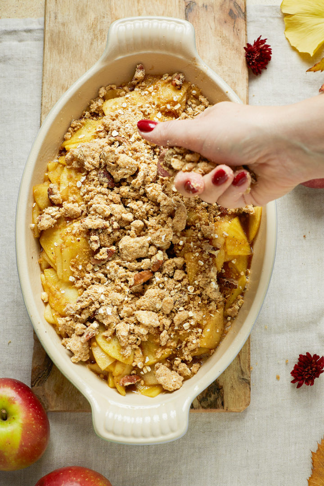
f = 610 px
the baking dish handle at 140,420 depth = 19.5 in
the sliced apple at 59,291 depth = 20.4 in
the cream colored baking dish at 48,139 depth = 20.7 in
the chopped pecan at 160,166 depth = 18.9 in
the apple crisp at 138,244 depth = 19.5 in
